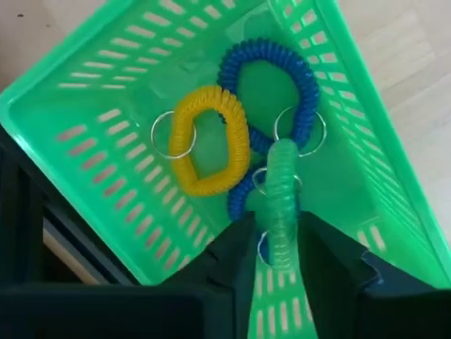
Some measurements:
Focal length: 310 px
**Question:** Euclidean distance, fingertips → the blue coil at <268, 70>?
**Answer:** 3 in

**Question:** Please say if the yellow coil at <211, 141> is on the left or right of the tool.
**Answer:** Left

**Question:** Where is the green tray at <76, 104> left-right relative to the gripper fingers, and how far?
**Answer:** Left: 3 in

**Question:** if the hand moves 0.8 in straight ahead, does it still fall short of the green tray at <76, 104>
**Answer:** Yes

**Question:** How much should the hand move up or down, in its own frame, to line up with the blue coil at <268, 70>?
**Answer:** Up: 2 in

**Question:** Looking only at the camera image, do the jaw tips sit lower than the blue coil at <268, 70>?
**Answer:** Yes

